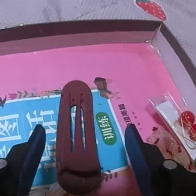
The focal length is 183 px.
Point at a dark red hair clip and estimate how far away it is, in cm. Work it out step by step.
Location: (76, 136)
Edge pixels: (56, 140), (95, 136)
Size in pixels = sqrt((95 - 56)^2 + (140 - 136)^2) = 39 px
Real size: about 3.3 cm
Depth = focal length * real size / size in pixels = 183 * 3.3 / 39 = 15.5 cm
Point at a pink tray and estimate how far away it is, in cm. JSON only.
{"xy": [52, 34], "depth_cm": 19.7}
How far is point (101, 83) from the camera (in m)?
0.194
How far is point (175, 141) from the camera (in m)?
0.155
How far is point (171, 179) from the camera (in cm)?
6.4
